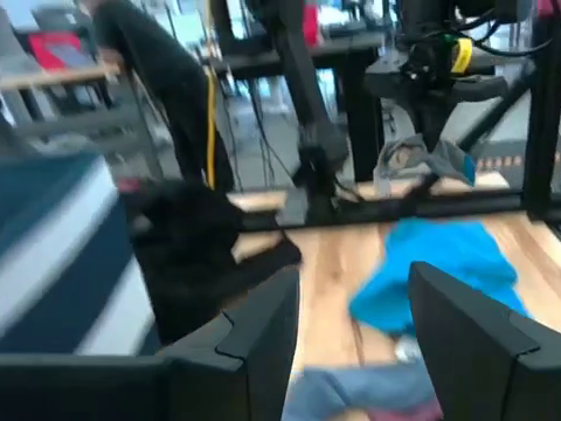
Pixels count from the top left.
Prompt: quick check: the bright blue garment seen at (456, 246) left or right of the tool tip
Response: right

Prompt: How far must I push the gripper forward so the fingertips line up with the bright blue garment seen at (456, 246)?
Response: roughly 31.0 centimeters

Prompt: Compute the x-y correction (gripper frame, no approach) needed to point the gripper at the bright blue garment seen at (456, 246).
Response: right by 14.3 centimeters and down by 13.2 centimeters

